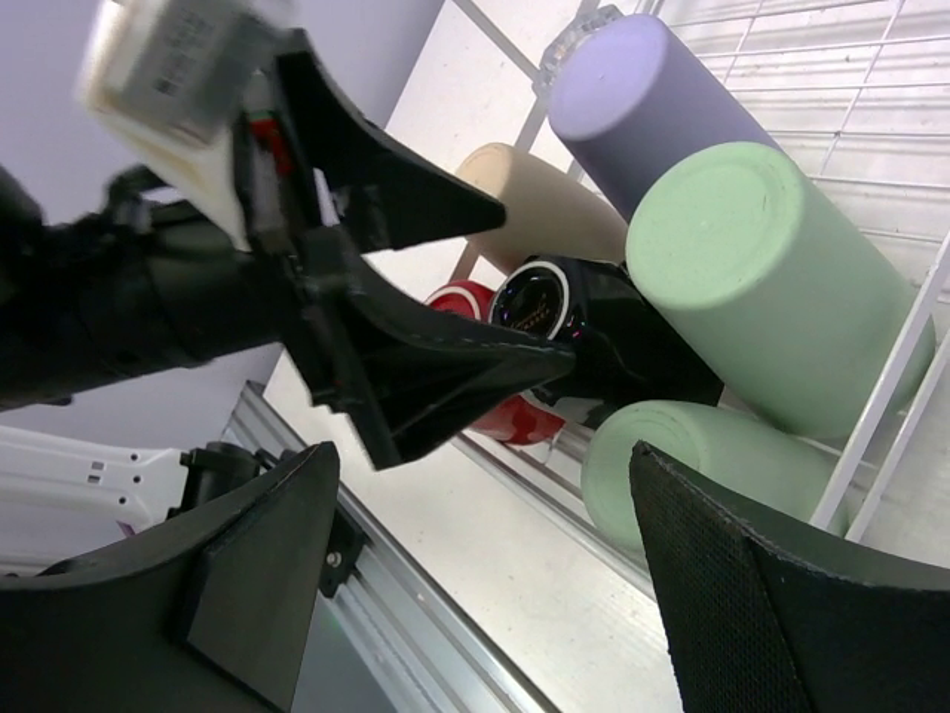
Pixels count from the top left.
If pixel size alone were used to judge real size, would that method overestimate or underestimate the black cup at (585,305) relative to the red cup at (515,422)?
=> Overestimate.
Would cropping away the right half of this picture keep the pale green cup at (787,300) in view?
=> No.
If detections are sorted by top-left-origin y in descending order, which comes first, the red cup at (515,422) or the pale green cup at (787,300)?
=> The red cup.
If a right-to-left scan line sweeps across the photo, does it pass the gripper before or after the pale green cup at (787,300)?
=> After.
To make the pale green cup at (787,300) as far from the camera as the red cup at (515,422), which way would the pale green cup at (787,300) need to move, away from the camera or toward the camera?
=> Away from the camera.
